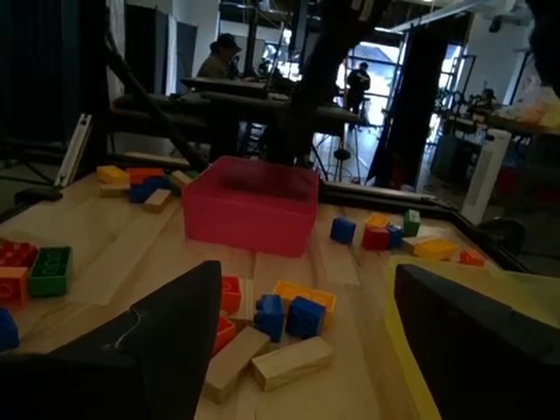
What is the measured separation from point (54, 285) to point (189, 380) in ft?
1.129

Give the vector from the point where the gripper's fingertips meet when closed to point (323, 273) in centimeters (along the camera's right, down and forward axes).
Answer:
(4.7, 6.3, 38.4)

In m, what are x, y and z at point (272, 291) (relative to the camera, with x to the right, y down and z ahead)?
(-0.009, 0.093, 0.436)

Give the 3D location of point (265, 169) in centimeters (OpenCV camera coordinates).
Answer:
(-2.8, -7.5, 71.7)

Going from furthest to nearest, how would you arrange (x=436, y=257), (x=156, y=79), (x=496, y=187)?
(x=156, y=79)
(x=496, y=187)
(x=436, y=257)

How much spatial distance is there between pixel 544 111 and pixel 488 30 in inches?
90.66

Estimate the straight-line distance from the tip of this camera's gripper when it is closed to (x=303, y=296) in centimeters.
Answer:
29.6

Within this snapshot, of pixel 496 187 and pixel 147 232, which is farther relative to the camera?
pixel 496 187

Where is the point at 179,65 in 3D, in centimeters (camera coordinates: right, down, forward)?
(-137.2, -195.5, 515.1)

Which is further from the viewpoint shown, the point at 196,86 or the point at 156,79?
the point at 156,79

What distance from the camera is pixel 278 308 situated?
351mm

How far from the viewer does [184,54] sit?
5142 millimetres

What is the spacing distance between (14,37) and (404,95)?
322.9cm

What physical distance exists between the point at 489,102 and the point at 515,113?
1.555 metres

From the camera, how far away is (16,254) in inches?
15.46

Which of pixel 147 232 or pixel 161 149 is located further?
pixel 161 149

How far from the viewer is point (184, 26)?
5.042m

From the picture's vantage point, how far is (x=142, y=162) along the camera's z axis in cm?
78.5

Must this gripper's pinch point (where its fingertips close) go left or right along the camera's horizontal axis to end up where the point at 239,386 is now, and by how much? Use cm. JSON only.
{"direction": "left", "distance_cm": 4.2}

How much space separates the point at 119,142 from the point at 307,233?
606 millimetres

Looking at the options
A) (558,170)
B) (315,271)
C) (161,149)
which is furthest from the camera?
(558,170)

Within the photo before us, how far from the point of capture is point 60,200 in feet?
1.926

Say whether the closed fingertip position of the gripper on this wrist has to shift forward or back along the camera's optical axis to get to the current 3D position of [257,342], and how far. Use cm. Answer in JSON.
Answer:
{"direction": "forward", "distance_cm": 22.1}

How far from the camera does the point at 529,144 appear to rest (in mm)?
2983

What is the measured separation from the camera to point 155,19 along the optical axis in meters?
4.762

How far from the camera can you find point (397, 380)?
332 mm

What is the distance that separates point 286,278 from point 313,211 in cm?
9.4
